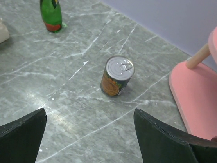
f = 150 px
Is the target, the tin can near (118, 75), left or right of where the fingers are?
right
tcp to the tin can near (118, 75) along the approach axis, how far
about 19.4 cm
